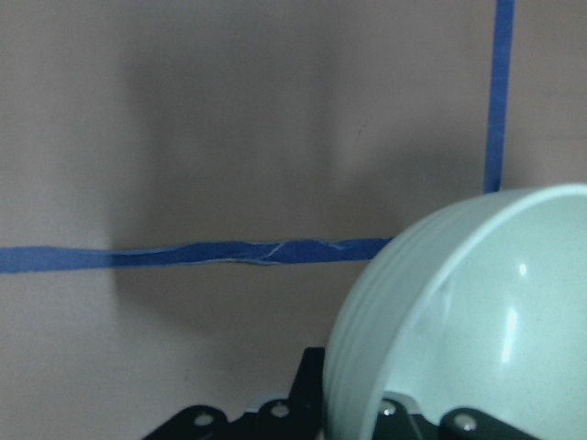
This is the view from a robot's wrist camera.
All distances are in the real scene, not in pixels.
1. Please compute the straight-line distance between the point at (548, 132) and the point at (315, 73). Reply in plain English.
They're about 11.9 centimeters apart.
2. Distance from camera to the point at (548, 132): does it exceed 15 centimeters?
yes
3. Distance of the point at (224, 349) from the lens? Reply in plain English.
17.7 centimeters.
4. What is the distance between the camera and the point at (322, 292)? Reply in plain English.
That's 18.4 centimeters.
5. From where this photo was taken, how far away is the point at (315, 73)? Reply in plain English.
Approximately 17.2 centimeters.
6. Looking at this photo, what's the depth of the point at (404, 352)? Reply in plain English.
Maybe 16.7 centimeters.
7. What distance separates the point at (494, 392) from the camera? Reply in plain English.
It's 17.9 centimeters away.
